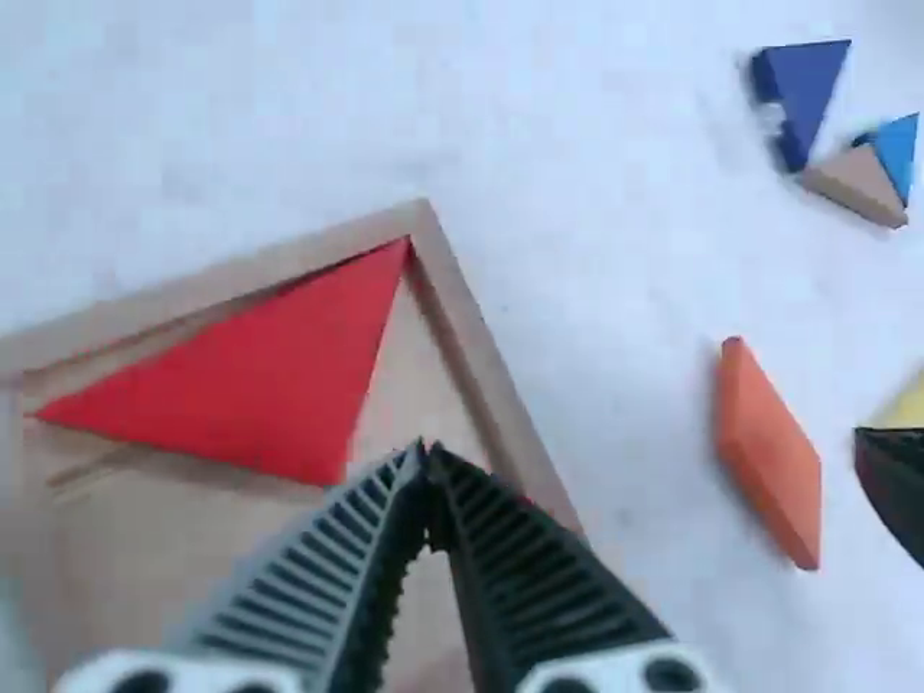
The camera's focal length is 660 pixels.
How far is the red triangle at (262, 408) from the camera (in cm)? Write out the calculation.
Actual span ≈ 4.0 cm
Edges: (219, 322), (299, 481)
Span in the image = √((299 - 219)² + (481 - 322)²) = 178 px
Distance = focal length × actual span / span in the image = 660 × 4.0 / 178 = 14.8 cm
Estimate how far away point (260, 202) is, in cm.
16.4
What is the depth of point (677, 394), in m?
0.19
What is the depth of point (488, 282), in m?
0.18
